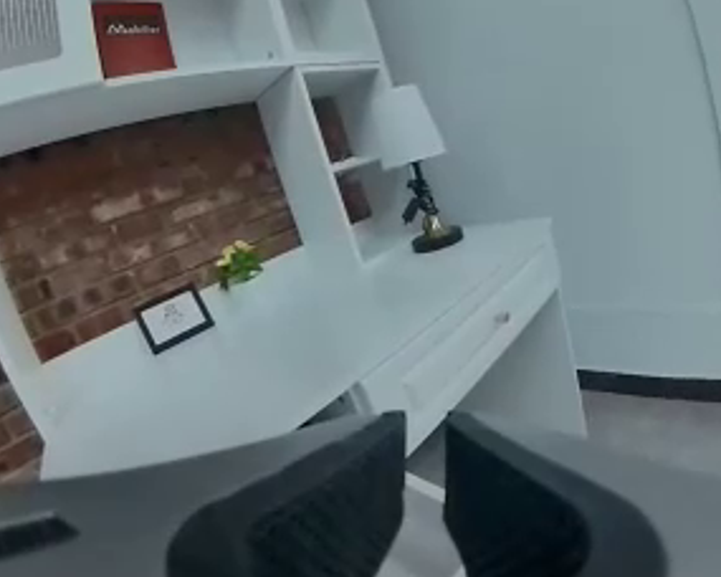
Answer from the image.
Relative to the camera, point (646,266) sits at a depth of 94.0 cm.
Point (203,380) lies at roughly 62.5 cm from the camera.
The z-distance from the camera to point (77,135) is 75.9 cm.
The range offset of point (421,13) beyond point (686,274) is 22.3 cm.
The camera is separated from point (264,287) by 101.0 cm.
